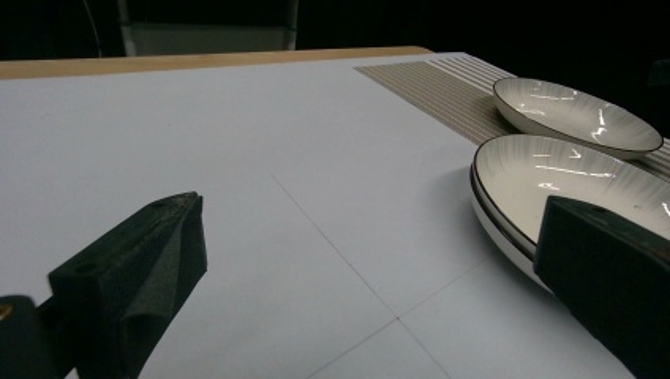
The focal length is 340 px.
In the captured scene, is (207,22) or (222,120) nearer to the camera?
(222,120)

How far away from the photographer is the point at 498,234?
0.661 ft

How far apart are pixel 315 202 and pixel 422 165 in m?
0.116

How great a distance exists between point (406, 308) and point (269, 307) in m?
0.073

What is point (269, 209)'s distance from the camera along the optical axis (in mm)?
225

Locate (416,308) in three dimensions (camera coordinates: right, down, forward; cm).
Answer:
(4.5, 6.5, 18.5)

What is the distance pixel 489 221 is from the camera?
0.684 ft

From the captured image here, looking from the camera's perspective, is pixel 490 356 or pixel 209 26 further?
pixel 209 26

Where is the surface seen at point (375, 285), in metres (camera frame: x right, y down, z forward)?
(0.024, 0.054, 0.193)

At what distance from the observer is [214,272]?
17.9 centimetres

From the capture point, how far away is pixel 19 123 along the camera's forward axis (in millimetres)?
245

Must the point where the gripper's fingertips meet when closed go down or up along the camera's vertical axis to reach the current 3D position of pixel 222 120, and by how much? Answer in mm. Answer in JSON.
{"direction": "up", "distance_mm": 67}

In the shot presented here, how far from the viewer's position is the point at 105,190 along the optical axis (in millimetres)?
210

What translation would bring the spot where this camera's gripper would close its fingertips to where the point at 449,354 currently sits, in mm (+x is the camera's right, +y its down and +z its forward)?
(46, 75, 54)

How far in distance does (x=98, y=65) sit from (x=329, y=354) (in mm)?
398

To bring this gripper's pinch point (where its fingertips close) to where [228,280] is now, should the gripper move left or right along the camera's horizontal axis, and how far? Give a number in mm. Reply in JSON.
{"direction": "left", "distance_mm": 65}

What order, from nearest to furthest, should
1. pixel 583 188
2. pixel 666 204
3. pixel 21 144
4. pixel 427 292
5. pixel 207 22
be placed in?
pixel 427 292 → pixel 21 144 → pixel 666 204 → pixel 583 188 → pixel 207 22

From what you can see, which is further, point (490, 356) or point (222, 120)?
point (222, 120)

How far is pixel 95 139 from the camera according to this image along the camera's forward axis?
248mm

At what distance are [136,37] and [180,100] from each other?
1357mm

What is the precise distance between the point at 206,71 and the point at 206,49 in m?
1.324

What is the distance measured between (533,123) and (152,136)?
0.364m

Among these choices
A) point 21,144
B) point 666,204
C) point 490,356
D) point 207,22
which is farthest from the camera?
point 207,22

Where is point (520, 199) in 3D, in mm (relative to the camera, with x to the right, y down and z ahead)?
(146, 8, 266)

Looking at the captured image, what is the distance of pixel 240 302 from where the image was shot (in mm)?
169

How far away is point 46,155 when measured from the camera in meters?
0.225

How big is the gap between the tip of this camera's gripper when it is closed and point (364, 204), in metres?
0.135
